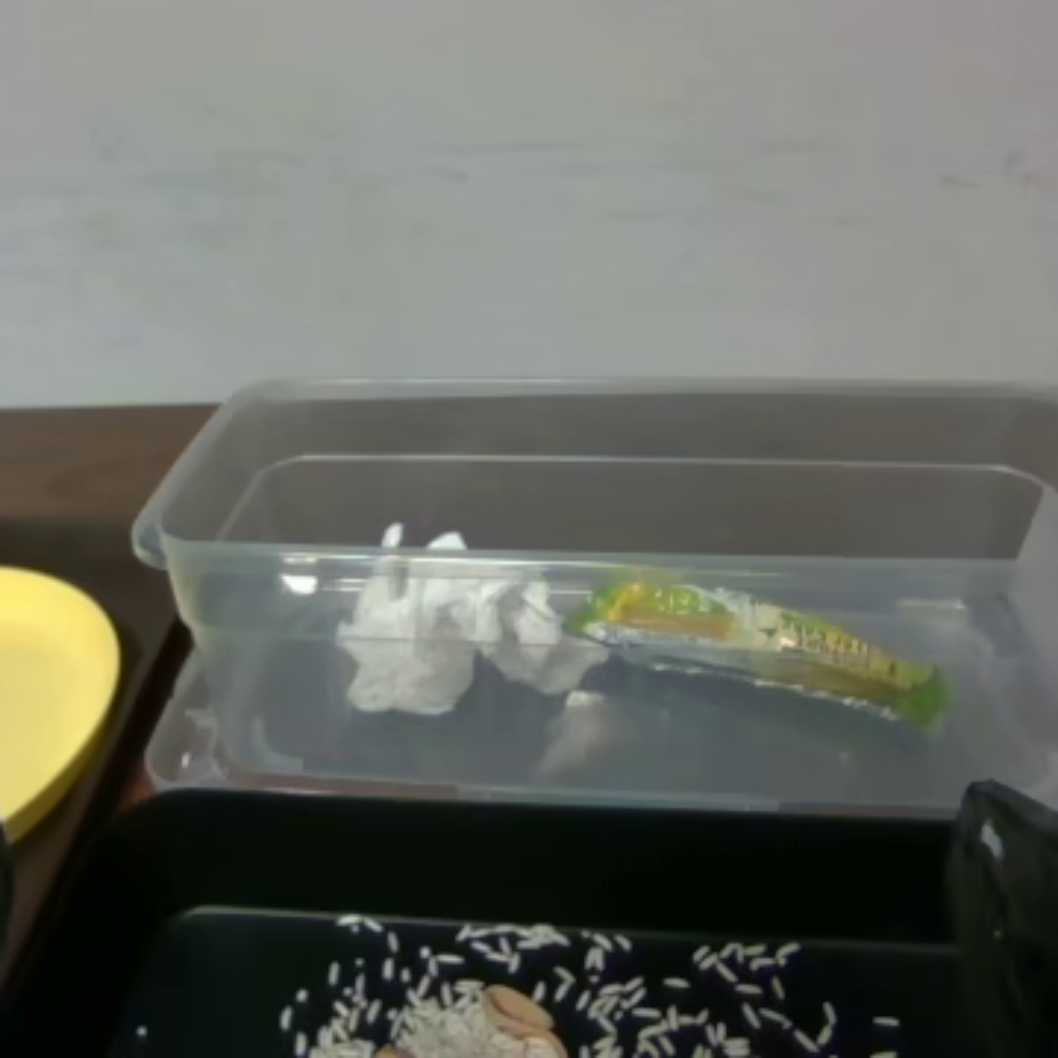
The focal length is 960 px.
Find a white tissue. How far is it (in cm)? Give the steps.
Pixel: (424, 621)
Edge pixels: (339, 632), (600, 647)
Span in pixels = √((600 − 339)² + (647 − 632)²) = 261 px
Real span ≈ 7.9 cm
Depth = focal length × real span / span in pixels = 960 × 7.9 / 261 = 29.1 cm
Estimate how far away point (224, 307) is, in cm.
58.9
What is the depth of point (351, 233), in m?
0.565
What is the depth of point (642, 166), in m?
0.542
